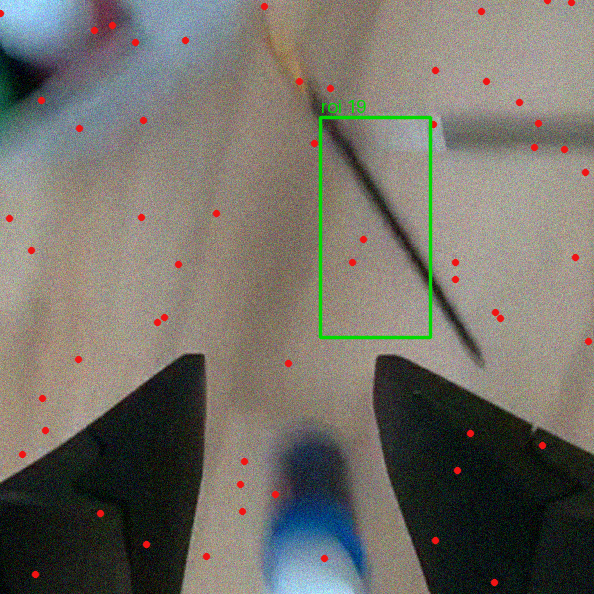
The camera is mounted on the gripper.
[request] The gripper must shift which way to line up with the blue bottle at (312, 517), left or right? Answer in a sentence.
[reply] Relative to the gripper, the blue bottle at (312, 517) is on the right.
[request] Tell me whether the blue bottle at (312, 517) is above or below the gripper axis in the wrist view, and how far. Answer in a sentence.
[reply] Looking through the wrist camera, the vertical separation between the gripper's forward line and the blue bottle at (312, 517) is 83 millimetres down.
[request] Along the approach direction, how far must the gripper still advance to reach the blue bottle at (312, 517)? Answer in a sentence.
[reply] Along the gripper's pointing direction, the blue bottle at (312, 517) lies ahead of the fingertips by 59 millimetres.
